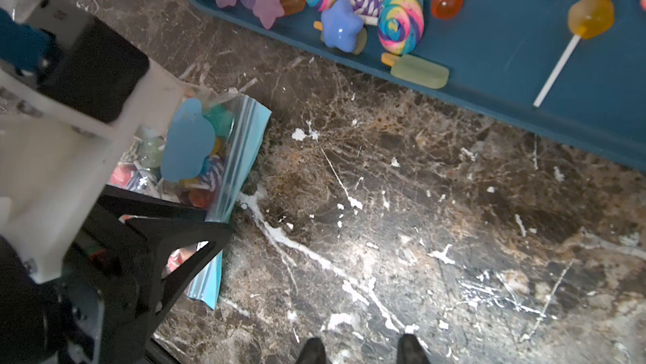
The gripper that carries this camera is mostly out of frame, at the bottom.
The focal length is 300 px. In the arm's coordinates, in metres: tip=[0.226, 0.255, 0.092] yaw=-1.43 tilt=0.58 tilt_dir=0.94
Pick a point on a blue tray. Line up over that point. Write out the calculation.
Blue tray: pixel (632, 98)
Spot straight below the gripper: (424, 266)
Offset right in the picture: about 0.084 m
Offset up in the picture: about 0.079 m
Picture right, in the arm's axes = (cos(yaw), sin(yaw)) = (cos(-1.43), sin(-1.43)) = (0.140, -0.990)
Picture up, in the arm's axes = (-sin(yaw), cos(yaw)) = (0.990, 0.140)
Move = offset right * picture right + offset up * picture up = 0.084 * (0.140, -0.990) + 0.079 * (0.990, 0.140) = (0.090, -0.072) m
New position = tip + move = (0.226, 0.255) + (0.090, -0.072) = (0.316, 0.183) m
Length of the move = sqrt(0.090^2 + (-0.072)^2) = 0.115 m
Lined up already (within 0.02 m)? 0.115 >= 0.02, so no
